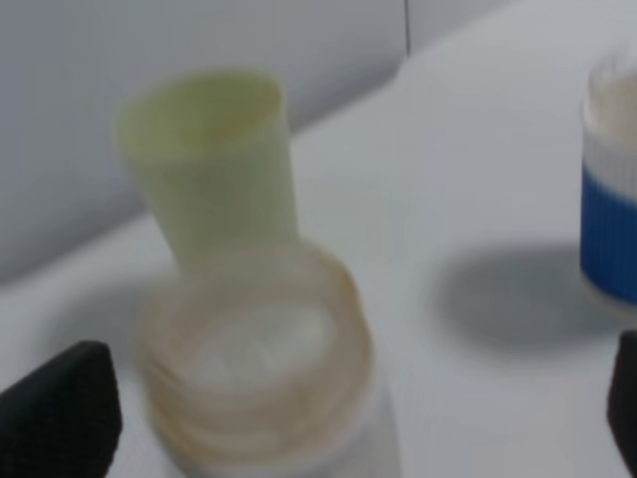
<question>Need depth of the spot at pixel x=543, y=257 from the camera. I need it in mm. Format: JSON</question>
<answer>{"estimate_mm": 372}</answer>
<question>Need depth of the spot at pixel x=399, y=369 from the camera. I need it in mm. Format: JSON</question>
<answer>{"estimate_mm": 315}</answer>
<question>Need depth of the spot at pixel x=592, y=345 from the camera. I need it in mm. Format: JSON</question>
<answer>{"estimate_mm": 315}</answer>
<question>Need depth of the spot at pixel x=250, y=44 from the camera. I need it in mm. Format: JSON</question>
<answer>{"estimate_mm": 518}</answer>
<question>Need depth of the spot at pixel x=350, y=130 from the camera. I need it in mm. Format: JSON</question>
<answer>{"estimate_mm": 532}</answer>
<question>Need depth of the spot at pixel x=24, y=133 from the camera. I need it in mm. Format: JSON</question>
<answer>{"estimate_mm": 423}</answer>
